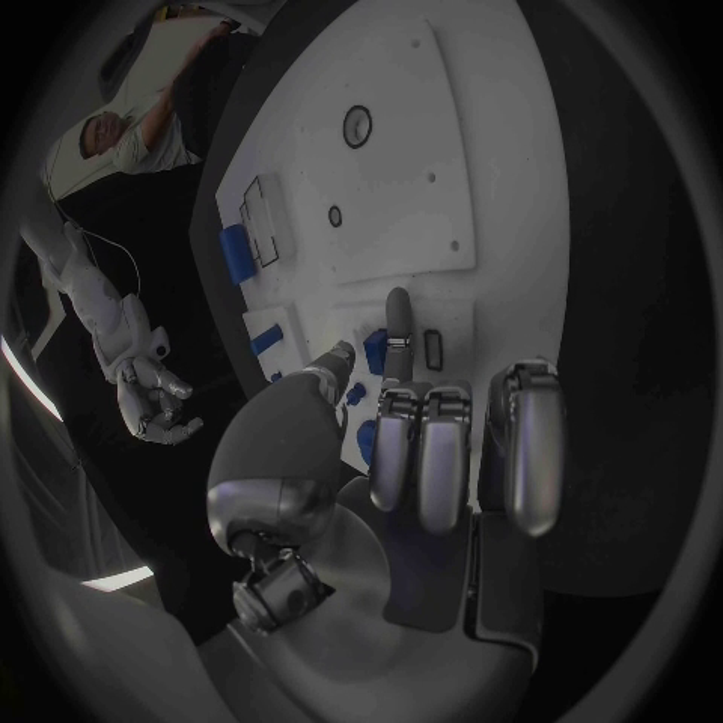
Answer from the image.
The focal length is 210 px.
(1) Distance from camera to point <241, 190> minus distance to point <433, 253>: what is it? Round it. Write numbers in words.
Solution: nine centimetres
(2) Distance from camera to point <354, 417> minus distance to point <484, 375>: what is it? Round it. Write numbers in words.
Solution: twelve centimetres
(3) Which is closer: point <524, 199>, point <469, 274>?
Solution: point <524, 199>
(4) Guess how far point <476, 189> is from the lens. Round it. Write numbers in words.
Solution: eight centimetres
